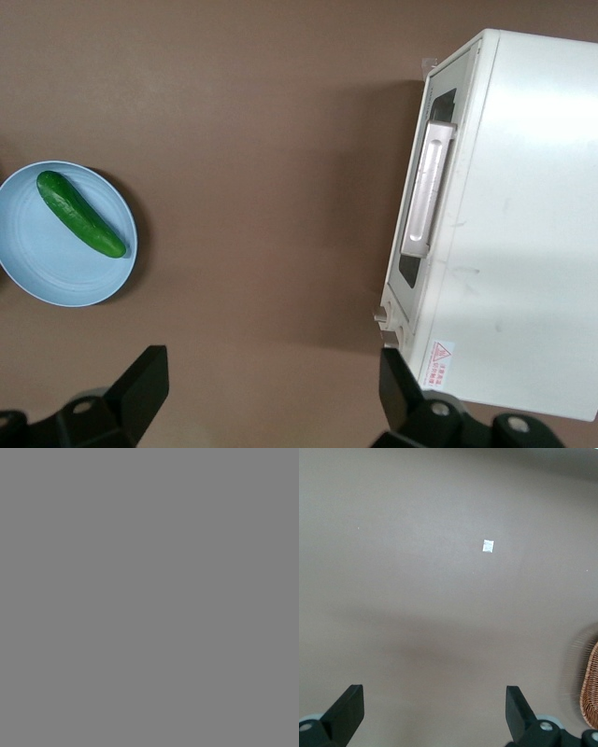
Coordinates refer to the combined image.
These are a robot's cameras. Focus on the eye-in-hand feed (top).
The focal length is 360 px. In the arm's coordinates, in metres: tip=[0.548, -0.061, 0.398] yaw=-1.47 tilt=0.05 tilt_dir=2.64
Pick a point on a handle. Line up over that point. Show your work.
Handle: at (425, 196)
Spot straight below the gripper: (305, 215)
Gap right in the image ~ 0.124 m
Gap up in the image ~ 0.045 m
Image right, in the arm's axes = (cos(yaw), sin(yaw)) = (cos(-1.47), sin(-1.47)) = (0.101, -0.995)
Image up, in the arm's axes = (-sin(yaw), cos(yaw)) = (0.995, 0.101)
Move = gap right * image right + gap up * image up = 0.124 * (0.101, -0.995) + 0.045 * (0.995, 0.101) = (0.057, -0.119) m
Goal = tip + move = (0.548, -0.061) + (0.057, -0.119) = (0.605, -0.180) m
Distance to move = sqrt(0.057**2 + (-0.119)**2) = 0.132 m
Lined up before moving (within 0.02 m)? 0.132 >= 0.02, so no
